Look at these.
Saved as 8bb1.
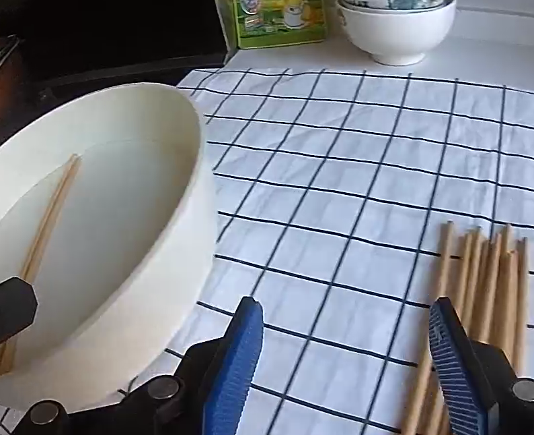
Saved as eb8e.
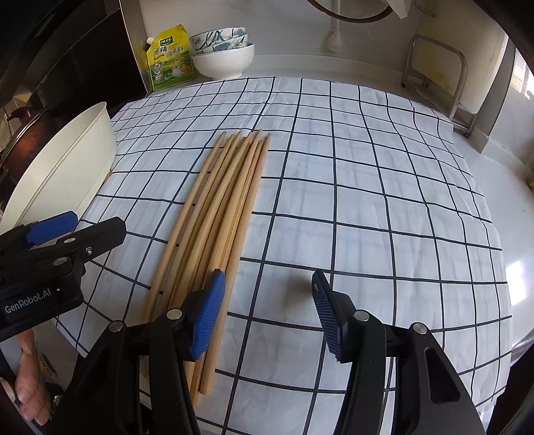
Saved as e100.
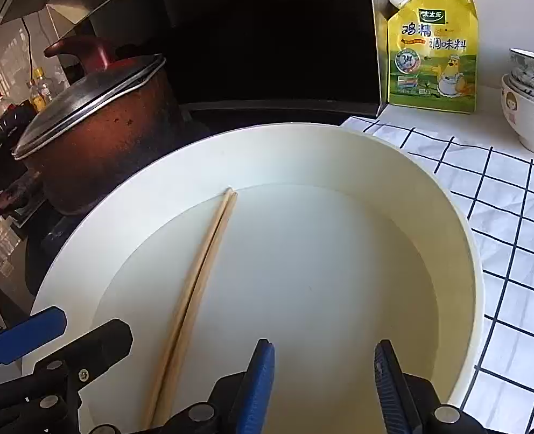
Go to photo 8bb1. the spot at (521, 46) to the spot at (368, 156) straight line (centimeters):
29.9
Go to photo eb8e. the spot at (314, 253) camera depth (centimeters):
13.6
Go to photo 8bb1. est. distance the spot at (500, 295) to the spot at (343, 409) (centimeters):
11.3
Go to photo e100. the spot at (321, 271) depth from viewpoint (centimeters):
21.5
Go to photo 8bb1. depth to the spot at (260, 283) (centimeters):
26.9
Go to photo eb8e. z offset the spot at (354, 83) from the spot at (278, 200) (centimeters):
16.0
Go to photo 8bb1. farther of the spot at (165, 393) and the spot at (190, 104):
spot at (190, 104)
